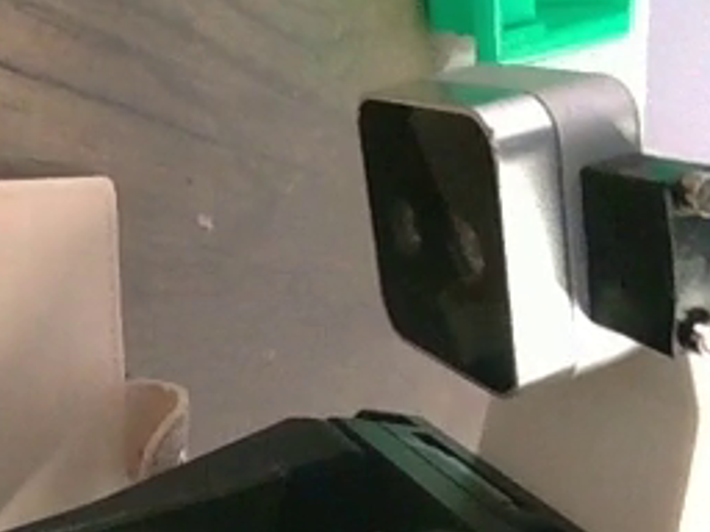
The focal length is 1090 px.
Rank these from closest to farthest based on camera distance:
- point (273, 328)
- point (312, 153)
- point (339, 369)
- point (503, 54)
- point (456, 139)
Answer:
point (456, 139)
point (273, 328)
point (312, 153)
point (339, 369)
point (503, 54)

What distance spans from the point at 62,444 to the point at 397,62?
10.81 inches

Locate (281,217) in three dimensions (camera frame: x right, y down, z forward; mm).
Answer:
(-22, -14, 316)

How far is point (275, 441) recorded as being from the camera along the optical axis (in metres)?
0.182

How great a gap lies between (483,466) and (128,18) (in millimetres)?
115

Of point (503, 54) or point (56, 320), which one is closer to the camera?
point (56, 320)

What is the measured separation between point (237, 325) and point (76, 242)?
0.294 feet

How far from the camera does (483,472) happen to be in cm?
18.5

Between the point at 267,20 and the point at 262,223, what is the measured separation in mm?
55

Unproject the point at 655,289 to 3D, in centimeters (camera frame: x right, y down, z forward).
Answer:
(3.7, 0.3, 14.2)

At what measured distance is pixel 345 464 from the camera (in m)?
0.177

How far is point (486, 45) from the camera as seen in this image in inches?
17.81

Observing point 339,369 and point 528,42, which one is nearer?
point 339,369

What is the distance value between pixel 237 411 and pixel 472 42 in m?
0.272

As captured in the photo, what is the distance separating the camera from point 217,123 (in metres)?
0.269

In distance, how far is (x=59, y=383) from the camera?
19.5cm

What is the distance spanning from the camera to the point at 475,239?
15.3 cm

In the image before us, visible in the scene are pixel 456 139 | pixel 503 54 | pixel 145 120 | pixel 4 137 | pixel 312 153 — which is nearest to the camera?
pixel 456 139

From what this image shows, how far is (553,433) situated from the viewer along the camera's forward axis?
0.178m

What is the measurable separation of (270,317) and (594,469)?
0.153 meters

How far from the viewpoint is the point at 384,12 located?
41.1 centimetres

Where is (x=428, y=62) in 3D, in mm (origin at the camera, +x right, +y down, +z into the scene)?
(30, -86, 482)

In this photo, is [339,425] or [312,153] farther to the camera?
[312,153]
